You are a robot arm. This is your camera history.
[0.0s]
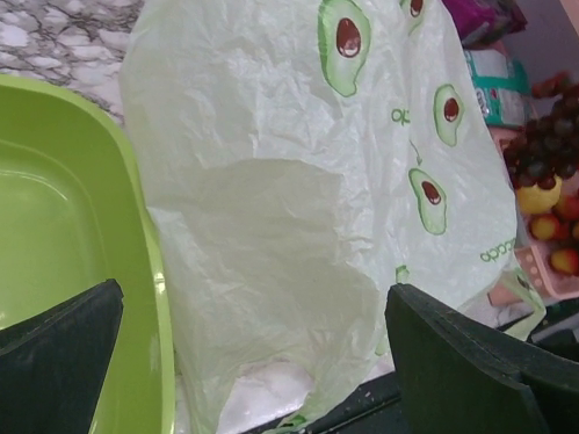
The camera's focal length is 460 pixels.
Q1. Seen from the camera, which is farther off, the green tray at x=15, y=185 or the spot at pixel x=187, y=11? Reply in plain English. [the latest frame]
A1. My answer is the green tray at x=15, y=185.

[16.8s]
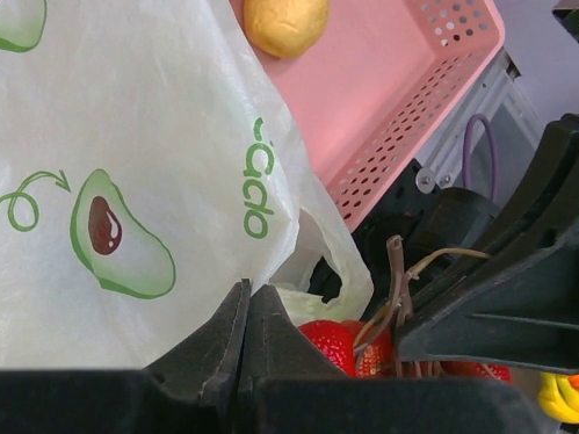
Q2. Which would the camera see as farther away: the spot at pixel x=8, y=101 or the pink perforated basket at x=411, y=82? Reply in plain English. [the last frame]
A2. The pink perforated basket at x=411, y=82 sits farther back.

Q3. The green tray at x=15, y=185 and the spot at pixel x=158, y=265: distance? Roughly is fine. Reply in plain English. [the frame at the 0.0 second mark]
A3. ~14 centimeters

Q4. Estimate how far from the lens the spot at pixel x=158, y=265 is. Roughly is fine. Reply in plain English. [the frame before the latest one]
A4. 29 centimeters.

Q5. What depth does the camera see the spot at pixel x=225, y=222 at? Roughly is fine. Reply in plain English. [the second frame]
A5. 17 centimeters.

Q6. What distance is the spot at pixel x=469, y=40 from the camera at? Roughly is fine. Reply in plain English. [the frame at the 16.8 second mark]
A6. Looks like 49 centimeters.

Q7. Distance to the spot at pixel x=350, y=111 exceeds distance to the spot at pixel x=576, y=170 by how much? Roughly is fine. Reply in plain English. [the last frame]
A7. Looks like 30 centimeters.

